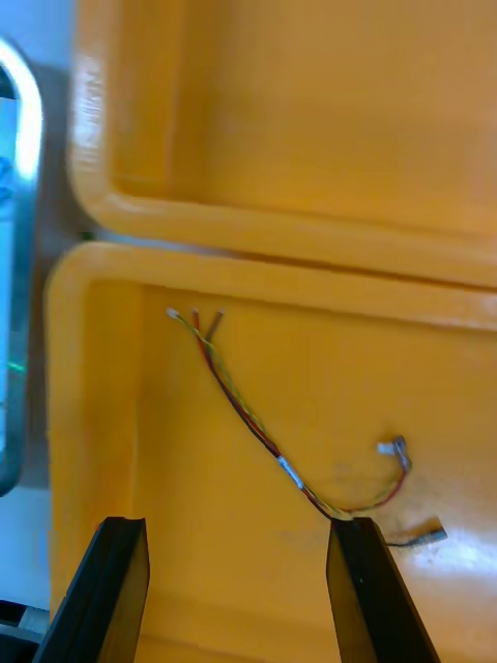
### Tell me how far into the scene the spot at (195, 640) sits, measured from the camera.
The depth is 28.9 centimeters.

### Estimate the true distance between the spot at (109, 394) and the spot at (339, 225).
13.8 centimeters or so.

### Work out how far the spot at (149, 342) is from the spot at (169, 556).
The distance is about 15.0 centimeters.

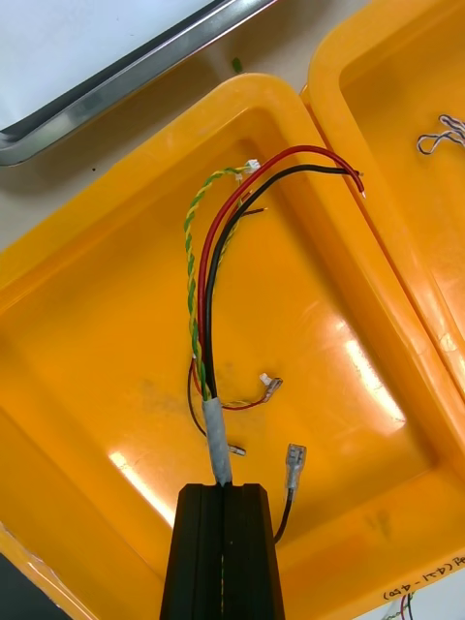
### Tell me how far into the scene the spot at (44, 467) sits, measured from the camera.
The depth is 29.8 centimeters.

### Estimate the true distance between the spot at (120, 23) and the spot at (168, 459).
30.2 centimeters or so.

### Work out how far the spot at (42, 369) is from the spot at (302, 204).
The distance is about 21.9 centimeters.

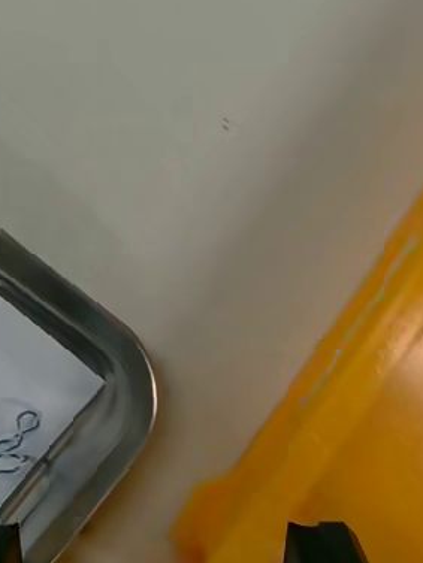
### Tell me how far into the scene the spot at (105, 435) sits, measured from the camera.
The depth is 24.4 centimeters.

### Estimate the true distance between the spot at (105, 435) and the spot at (337, 439).
9.3 centimeters or so.

### Work out how far the spot at (84, 191) is from the spot at (377, 305).
The distance is about 12.7 centimeters.

